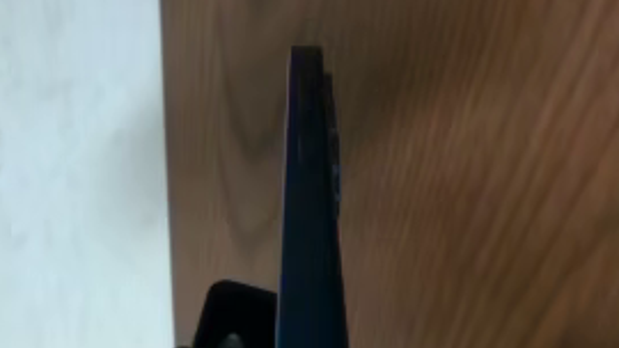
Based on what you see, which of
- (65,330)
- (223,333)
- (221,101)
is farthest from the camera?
(65,330)

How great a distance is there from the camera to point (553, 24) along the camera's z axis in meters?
0.340

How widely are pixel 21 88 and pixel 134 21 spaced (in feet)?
0.305

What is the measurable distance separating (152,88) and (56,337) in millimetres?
225

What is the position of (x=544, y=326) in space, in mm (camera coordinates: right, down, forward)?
(128, 84, 403)

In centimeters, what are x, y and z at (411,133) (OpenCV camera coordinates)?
(5.7, -2.1, 42.1)

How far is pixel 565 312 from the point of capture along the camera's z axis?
38.9 centimetres

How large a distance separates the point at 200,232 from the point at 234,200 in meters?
0.070

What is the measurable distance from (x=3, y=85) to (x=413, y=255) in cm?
28.2

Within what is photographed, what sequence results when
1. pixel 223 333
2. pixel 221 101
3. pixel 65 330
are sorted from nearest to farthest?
pixel 223 333 → pixel 221 101 → pixel 65 330

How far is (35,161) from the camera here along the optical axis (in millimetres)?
521

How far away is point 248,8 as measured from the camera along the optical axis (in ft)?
1.575

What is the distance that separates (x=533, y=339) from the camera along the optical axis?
1.349 feet

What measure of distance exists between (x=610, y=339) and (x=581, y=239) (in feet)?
0.186

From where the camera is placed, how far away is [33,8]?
1.553ft

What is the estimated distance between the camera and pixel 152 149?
23.53 inches

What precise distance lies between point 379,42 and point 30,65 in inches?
9.09

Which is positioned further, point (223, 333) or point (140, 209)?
point (140, 209)

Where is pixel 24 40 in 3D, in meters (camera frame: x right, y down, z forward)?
(-0.181, -0.084, 0.478)

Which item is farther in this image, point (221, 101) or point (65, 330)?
point (65, 330)

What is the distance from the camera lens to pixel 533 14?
0.346m

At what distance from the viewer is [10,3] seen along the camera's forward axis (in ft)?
1.514
